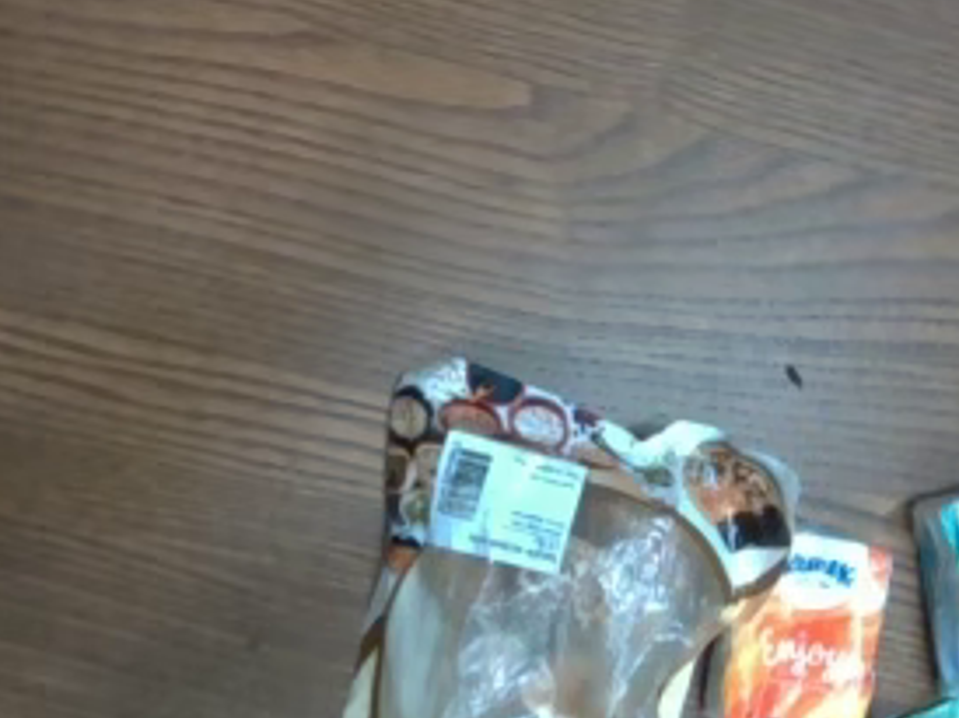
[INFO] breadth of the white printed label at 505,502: 4.7 cm
